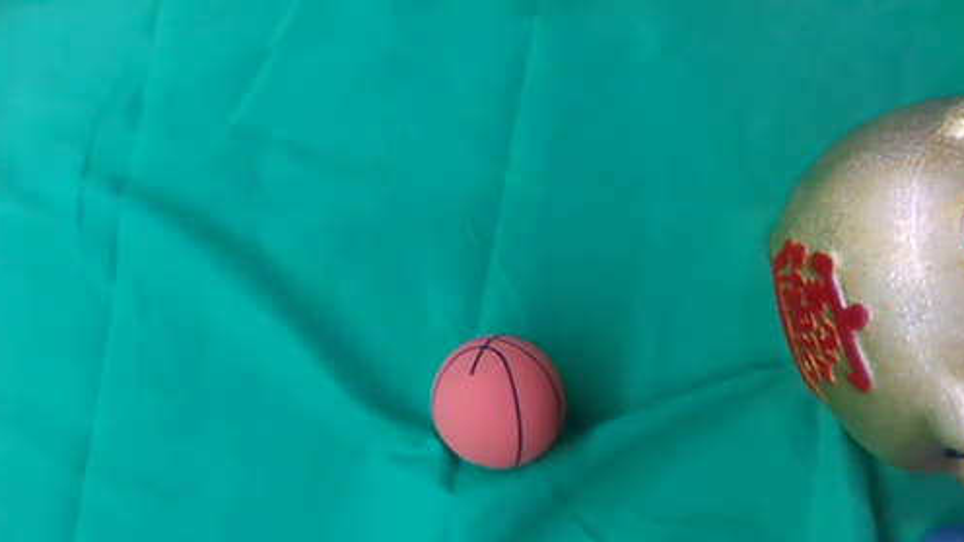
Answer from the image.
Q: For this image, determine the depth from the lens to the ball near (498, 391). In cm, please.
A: approximately 37.5 cm
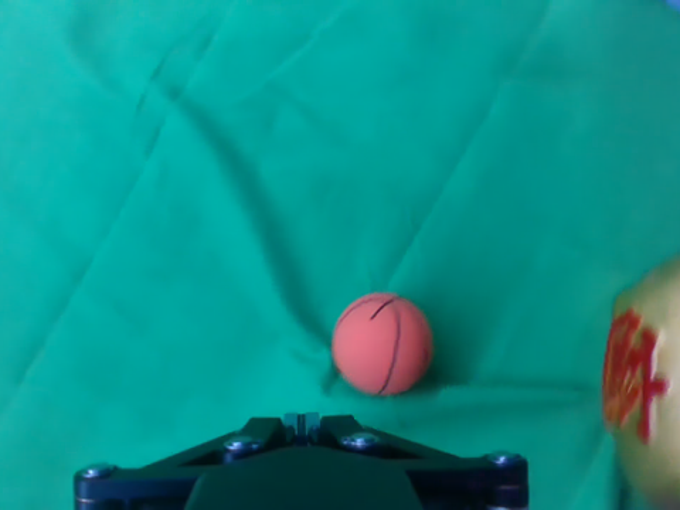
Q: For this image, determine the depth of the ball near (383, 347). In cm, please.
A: approximately 36.6 cm
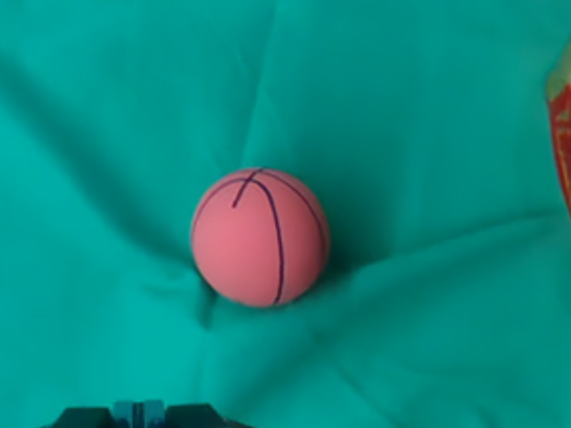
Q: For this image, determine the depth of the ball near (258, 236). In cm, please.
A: approximately 37.5 cm
